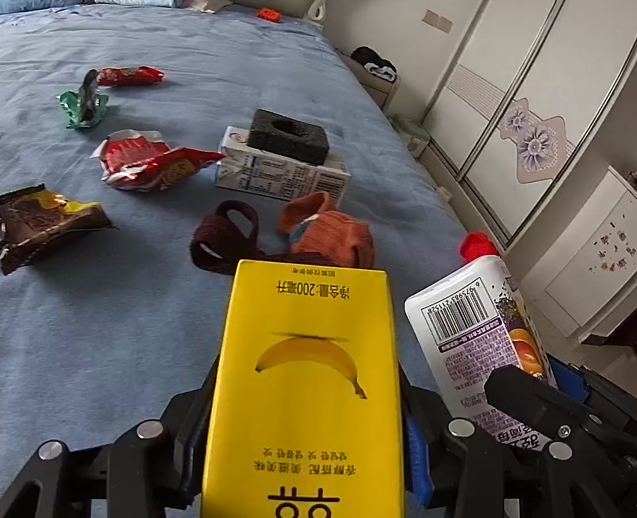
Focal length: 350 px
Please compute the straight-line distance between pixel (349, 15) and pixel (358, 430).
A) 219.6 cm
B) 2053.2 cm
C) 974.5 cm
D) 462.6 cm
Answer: A)
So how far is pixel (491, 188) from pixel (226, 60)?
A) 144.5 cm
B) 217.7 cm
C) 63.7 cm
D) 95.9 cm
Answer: A)
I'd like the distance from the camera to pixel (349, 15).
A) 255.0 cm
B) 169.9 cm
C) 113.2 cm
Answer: B)
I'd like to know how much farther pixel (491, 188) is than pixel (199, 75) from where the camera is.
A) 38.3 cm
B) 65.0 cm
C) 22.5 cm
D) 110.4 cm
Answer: D)
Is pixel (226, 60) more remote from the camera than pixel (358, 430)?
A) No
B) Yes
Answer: B)
